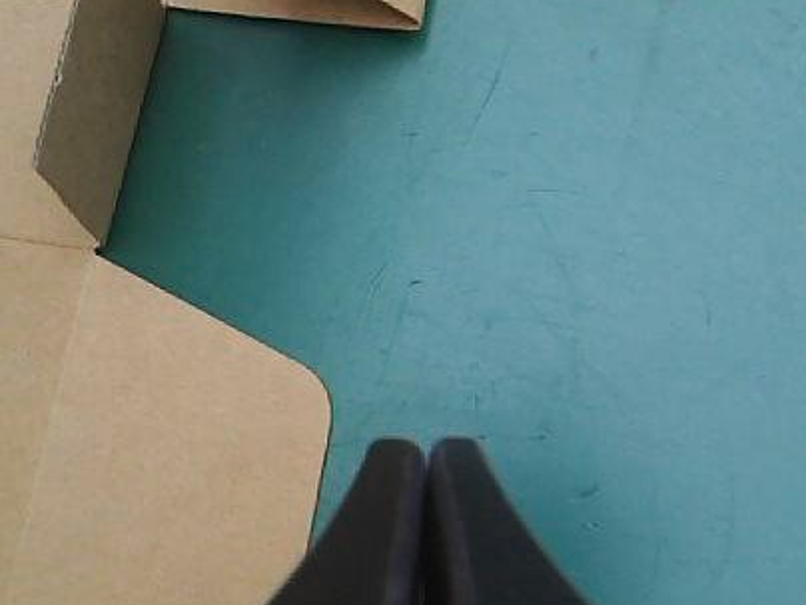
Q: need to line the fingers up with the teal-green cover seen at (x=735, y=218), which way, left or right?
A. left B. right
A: B. right
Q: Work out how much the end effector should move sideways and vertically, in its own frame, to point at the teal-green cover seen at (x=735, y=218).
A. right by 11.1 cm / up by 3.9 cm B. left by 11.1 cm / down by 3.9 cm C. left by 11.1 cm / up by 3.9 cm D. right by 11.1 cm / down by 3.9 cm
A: D. right by 11.1 cm / down by 3.9 cm
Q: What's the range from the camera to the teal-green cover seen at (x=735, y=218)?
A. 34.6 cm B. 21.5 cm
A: A. 34.6 cm
